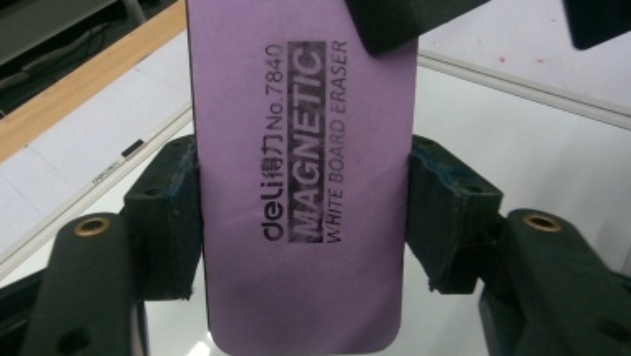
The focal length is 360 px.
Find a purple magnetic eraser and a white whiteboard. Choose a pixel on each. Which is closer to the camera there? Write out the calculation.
Purple magnetic eraser: pixel (304, 103), depth ≈ 7.4 cm
White whiteboard: pixel (507, 40), depth ≈ 29.3 cm
Compare the depths: 7.4 < 29.3
Closer to the camera: purple magnetic eraser
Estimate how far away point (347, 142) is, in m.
0.077
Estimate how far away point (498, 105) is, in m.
0.246
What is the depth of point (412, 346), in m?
0.166
